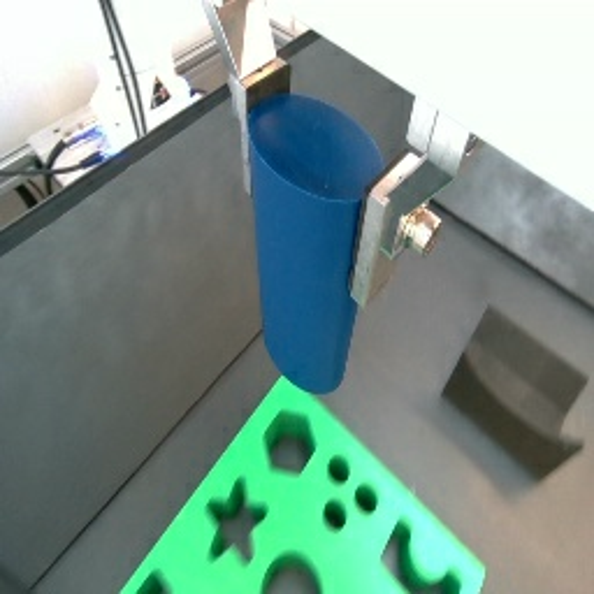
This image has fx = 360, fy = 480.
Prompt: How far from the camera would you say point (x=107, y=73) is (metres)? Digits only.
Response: 0.519

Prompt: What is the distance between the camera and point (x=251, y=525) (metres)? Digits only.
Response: 0.369

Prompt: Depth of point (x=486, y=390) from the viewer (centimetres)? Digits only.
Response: 38.6

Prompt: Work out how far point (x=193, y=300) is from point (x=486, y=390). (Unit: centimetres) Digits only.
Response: 33.4

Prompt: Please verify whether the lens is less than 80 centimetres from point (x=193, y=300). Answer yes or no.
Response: yes

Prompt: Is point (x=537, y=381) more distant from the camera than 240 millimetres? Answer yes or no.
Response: yes

